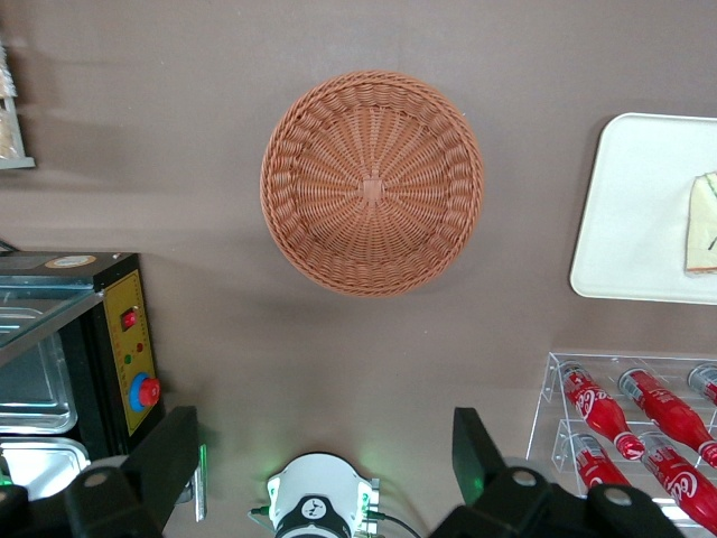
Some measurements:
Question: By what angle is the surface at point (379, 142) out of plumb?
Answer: 89 degrees

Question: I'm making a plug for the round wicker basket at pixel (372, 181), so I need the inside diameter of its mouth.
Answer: 275 mm

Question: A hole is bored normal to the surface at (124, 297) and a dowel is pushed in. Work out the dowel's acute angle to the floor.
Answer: 1 degree

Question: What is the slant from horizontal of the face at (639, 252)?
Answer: 0 degrees

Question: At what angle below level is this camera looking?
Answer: 72 degrees

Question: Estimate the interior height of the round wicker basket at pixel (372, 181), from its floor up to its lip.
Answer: 43 mm

